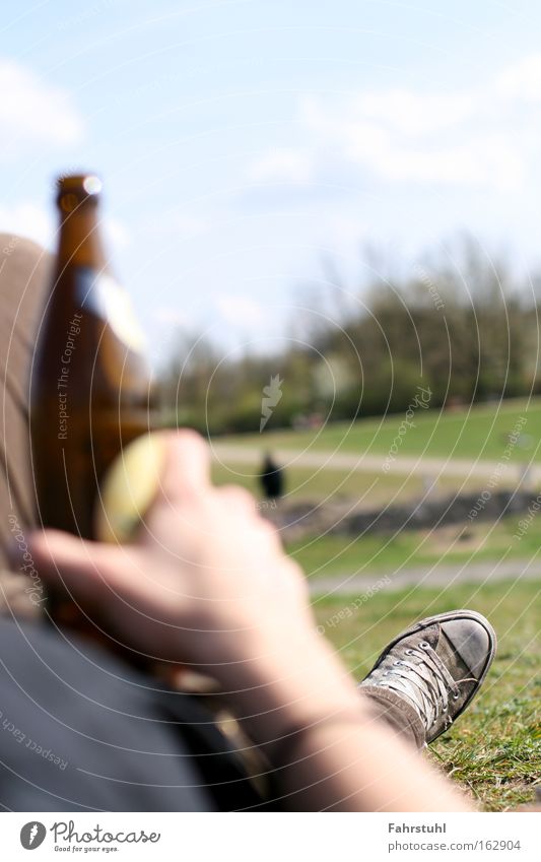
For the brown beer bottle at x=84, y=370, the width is 6.1 centimetres.
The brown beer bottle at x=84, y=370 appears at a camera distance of 74.9 centimetres.
